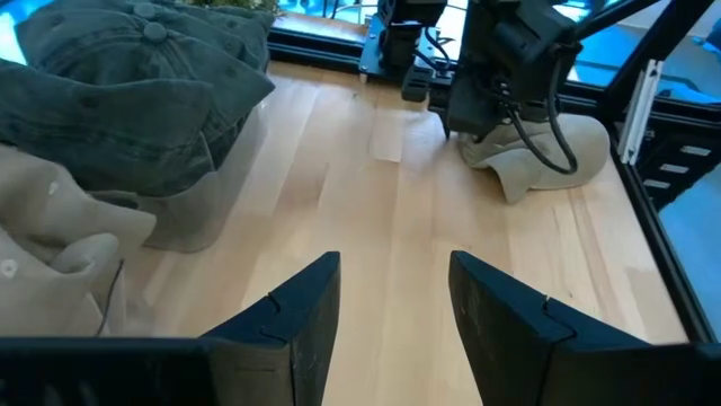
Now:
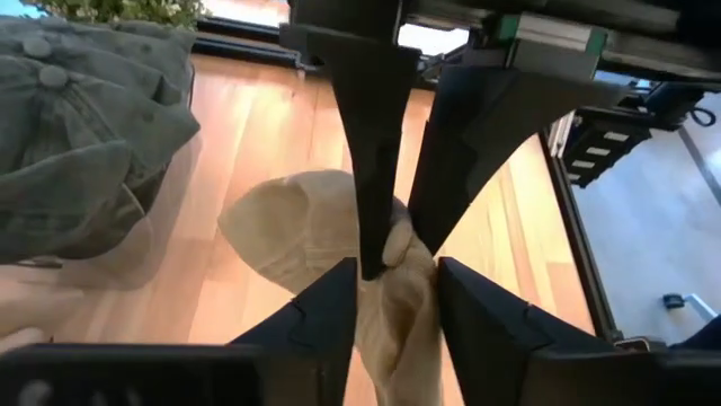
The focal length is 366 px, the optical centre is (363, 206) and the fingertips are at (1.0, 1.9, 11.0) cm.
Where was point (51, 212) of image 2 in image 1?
[138, 139]
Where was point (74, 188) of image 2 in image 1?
[161, 119]
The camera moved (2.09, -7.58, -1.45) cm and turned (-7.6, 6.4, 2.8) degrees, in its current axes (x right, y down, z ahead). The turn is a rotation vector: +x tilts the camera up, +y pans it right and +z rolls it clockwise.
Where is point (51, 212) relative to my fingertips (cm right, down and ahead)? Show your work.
Match in image 1: (138, 139)
Lens distortion: small
With the camera's turn undone = (138, 139) rotated by (7.6, -6.4, -2.8) degrees = (63, 93)
Shift in y = 93 − 212 = -119 px
Pixels from centre = 93 − 206 = -113 px
Depth = (focal length × move down − pixels from centre × move ahead) ÷ shift = (366 × (-7.58) − (-113) × (-1.45)) ÷ (-119) = (-2774.28 − 163.85) ÷ (-119) = -2938.13 ÷ (-119) = 24.7 cm
Right of the camera ≈ -21.4 cm
Down from the camera ≈ 0.4 cm
From the fingertips = (right, down, depth) − fingertips = (-21.4, 0.4, 24.7) − (1.0, 1.9, 11.0) = (-22.4, -1.5, 13.7) cm
Would closing now pinch that exact spot? no
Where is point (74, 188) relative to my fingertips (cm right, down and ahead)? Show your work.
Match in image 1: (161, 119)
Lens distortion: small
With the camera's turn undone = (161, 119) rotated by (7.6, -6.4, -2.8) degrees = (88, 69)
Shift in y = 69 − 188 = -119 px
Pixels from centre = 69 − 206 = -137 px
Depth = (focal length × move down − pixels from centre × move ahead) ÷ shift = (366 × (-7.58) − (-137) × (-1.45)) ÷ (-119) = (-2774.28 − 198.65) ÷ (-119) = -2972.93 ÷ (-119) = 25.0 cm
Right of the camera ≈ -20.0 cm
Down from the camera ≈ -1.2 cm
From the fingertips = (right, down, depth) − fingertips = (-20.0, -1.2, 25.0) − (1.0, 1.9, 11.0) = (-21.0, -3.1, 14.0) cm
Would closing now pinch that exact spot? no
